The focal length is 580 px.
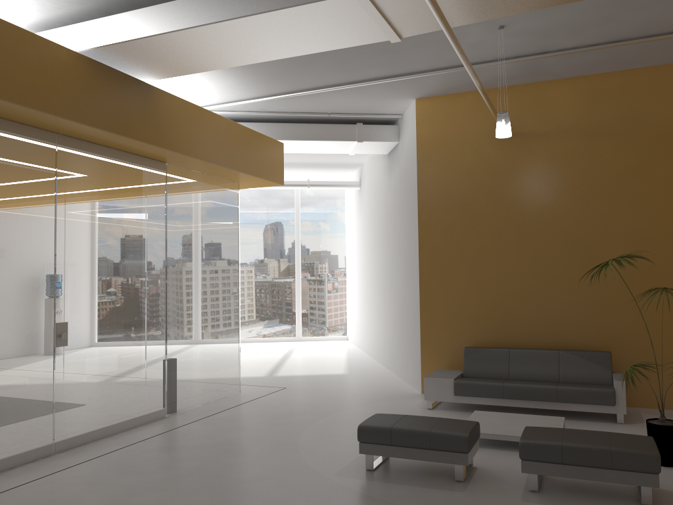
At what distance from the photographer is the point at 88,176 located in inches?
253

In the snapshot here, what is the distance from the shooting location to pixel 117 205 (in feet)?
22.4

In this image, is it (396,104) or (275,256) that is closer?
(396,104)

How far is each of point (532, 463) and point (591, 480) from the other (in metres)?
0.68

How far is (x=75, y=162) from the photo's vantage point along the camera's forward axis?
6272 mm

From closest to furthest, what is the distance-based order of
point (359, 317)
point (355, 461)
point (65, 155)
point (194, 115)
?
1. point (355, 461)
2. point (65, 155)
3. point (194, 115)
4. point (359, 317)

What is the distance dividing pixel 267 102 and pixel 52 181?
3.92 m

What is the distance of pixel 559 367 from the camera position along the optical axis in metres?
7.62

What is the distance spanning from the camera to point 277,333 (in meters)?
16.6

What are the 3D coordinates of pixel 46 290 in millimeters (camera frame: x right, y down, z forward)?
(-2930, 382, 5886)

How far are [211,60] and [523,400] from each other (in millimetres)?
5399

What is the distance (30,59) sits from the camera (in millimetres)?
5218

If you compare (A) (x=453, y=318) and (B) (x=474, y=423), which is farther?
(A) (x=453, y=318)

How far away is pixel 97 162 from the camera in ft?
21.5

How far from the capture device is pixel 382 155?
37.9ft

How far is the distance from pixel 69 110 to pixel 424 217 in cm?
516

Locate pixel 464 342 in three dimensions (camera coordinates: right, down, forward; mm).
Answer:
(1886, 1317, 8555)

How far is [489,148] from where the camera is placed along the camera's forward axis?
28.0 ft

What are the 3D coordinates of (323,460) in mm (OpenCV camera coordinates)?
(-123, 1989, 5572)

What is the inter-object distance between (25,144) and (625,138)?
7.25 metres

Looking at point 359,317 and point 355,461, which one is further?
point 359,317

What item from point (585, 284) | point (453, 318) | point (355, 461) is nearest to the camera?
point (355, 461)

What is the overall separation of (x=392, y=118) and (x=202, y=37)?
5.05 meters
